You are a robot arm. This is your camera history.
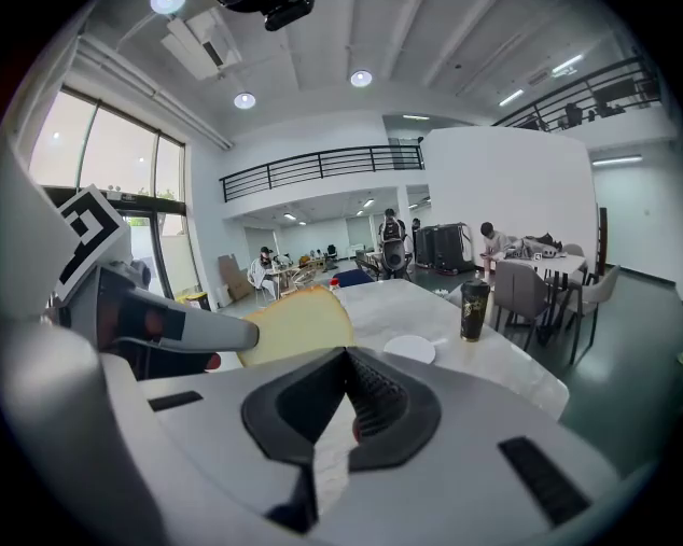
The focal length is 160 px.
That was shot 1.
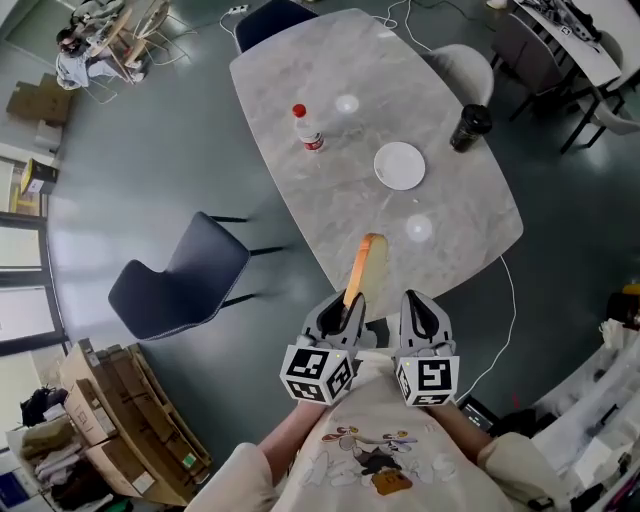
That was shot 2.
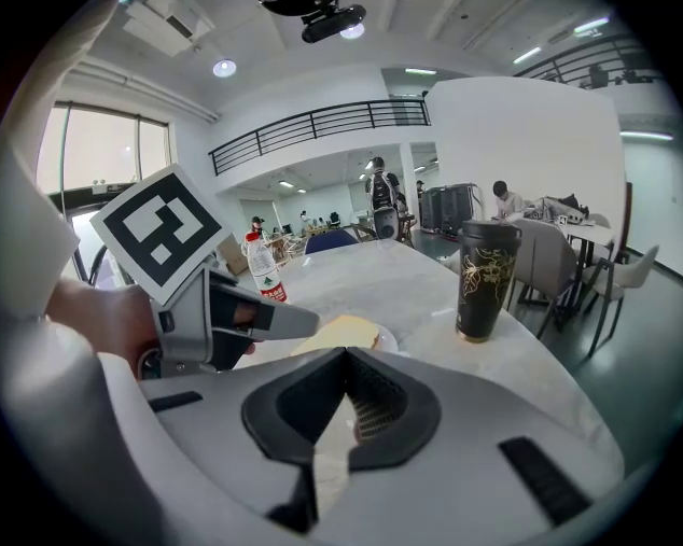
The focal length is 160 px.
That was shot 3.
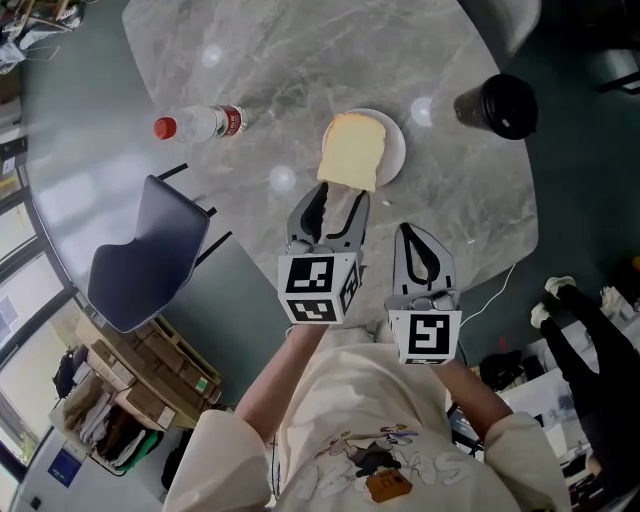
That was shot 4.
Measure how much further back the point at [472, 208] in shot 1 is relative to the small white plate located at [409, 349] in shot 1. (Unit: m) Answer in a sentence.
The offset in depth of the point at [472, 208] in shot 1 relative to the small white plate located at [409, 349] in shot 1 is 2.13 meters.
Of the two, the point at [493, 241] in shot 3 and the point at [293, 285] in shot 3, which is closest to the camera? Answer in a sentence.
In the comparison between the point at [493, 241] in shot 3 and the point at [293, 285] in shot 3, the closer to the camera is the point at [493, 241] in shot 3.
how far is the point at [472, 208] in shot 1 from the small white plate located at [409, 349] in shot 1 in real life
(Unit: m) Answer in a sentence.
The Euclidean distance from the small white plate located at [409, 349] in shot 1 to the point at [472, 208] in shot 1 measures 3.55 meters.
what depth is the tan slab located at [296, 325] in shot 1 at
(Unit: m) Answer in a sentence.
The depth of the tan slab located at [296, 325] in shot 1 is 0.16 meters.
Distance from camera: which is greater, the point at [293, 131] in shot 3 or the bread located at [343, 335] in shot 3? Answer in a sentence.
Of the point at [293, 131] in shot 3 and the bread located at [343, 335] in shot 3, the camera is farther from the point at [293, 131] in shot 3.
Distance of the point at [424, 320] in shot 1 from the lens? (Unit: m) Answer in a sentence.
Along the camera's viewing axis, the point at [424, 320] in shot 1 is 0.60 meters out.
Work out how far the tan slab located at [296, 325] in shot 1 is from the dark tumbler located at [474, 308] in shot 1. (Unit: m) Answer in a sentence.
Measured point to point, the tan slab located at [296, 325] in shot 1 and the dark tumbler located at [474, 308] in shot 1 are 0.49 meters apart.
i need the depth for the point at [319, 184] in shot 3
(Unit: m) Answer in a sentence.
The depth at the point at [319, 184] in shot 3 is 5.84 meters.
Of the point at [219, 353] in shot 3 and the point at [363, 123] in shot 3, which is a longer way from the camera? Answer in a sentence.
Measured from the camera, the farther of the point at [219, 353] in shot 3 and the point at [363, 123] in shot 3 is the point at [363, 123] in shot 3.
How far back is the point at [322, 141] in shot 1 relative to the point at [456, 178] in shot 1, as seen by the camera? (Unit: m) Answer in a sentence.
Subtracting the depth of the point at [456, 178] in shot 1 from that of the point at [322, 141] in shot 1 gives 1.08 meters.
